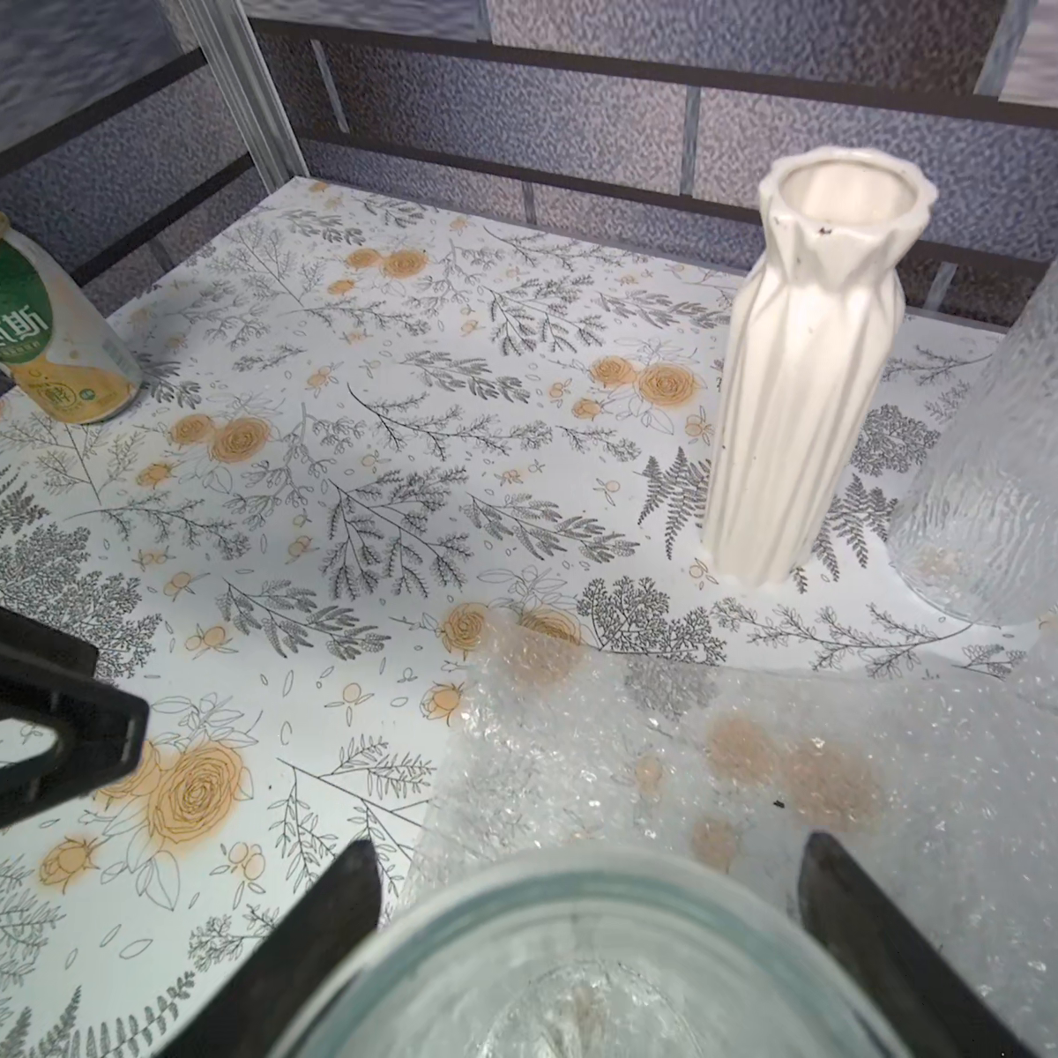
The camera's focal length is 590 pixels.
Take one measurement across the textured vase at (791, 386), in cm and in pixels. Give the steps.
True size ≈ 17.9 cm
Opposite edges: (737, 581), (859, 149)
Apparent size = √((859 − 737)² + (581 − 149)²) = 449 px
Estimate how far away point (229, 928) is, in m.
0.24
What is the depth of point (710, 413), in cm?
39.0
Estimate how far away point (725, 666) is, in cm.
29.3
